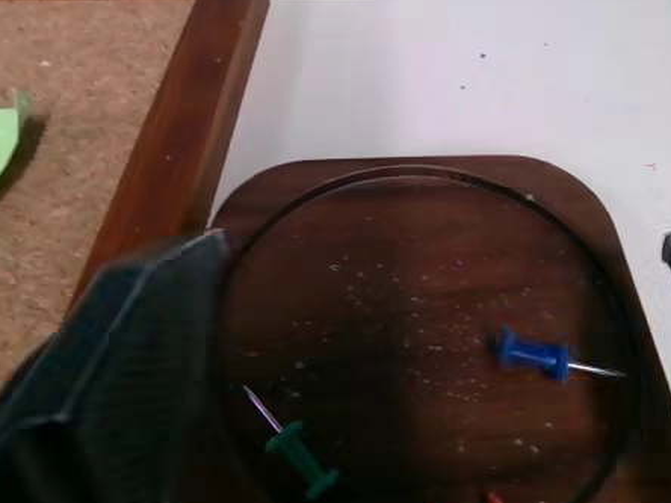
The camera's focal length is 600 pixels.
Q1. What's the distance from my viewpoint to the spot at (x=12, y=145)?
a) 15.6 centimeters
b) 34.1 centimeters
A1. a

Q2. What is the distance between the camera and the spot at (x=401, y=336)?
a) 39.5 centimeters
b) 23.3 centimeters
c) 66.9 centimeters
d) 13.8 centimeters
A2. d

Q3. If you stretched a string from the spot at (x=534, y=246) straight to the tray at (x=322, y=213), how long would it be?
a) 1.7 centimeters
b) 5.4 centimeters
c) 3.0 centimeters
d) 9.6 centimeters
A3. b

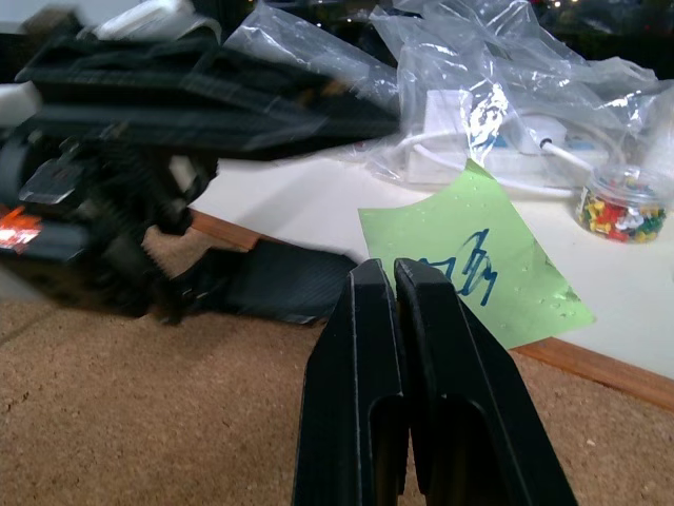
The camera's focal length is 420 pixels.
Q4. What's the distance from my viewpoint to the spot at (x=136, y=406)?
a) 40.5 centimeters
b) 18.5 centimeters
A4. b

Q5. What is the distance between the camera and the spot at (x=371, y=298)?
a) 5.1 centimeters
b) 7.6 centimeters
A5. b

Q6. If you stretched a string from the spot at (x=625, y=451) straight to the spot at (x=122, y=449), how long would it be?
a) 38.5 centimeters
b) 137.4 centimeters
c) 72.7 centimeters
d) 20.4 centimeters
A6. d

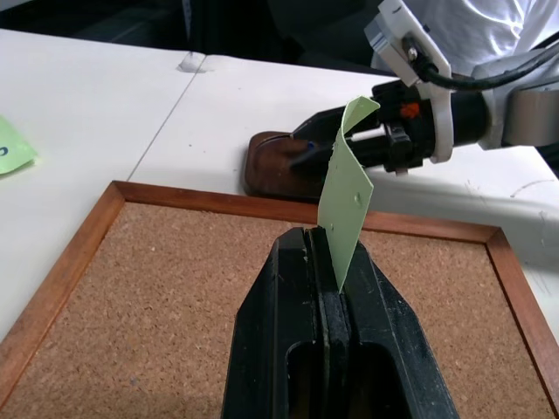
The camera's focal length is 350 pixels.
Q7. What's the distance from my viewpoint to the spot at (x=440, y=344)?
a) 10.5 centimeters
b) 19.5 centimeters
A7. b

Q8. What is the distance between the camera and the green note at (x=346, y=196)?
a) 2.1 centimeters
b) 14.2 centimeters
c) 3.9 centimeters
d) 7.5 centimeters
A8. d

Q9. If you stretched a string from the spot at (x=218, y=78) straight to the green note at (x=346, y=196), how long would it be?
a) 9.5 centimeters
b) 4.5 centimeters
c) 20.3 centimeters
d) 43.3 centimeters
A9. d

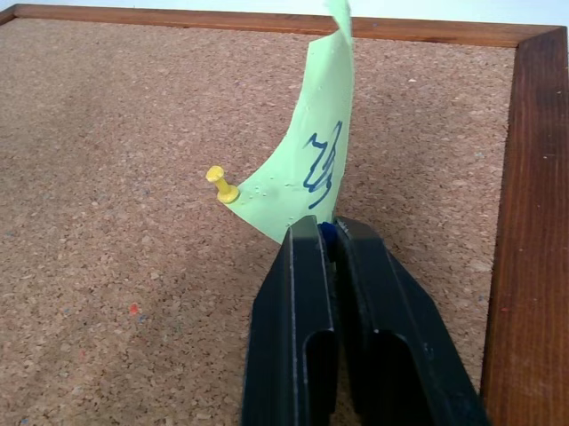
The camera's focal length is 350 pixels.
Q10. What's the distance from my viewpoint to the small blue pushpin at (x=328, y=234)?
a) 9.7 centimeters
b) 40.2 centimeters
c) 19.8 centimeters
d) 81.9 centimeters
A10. a

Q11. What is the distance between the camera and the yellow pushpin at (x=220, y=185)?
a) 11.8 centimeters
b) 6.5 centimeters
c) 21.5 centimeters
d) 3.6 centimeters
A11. a

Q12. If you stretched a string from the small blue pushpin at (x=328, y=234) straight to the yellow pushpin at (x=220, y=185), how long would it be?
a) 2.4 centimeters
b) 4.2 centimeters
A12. b

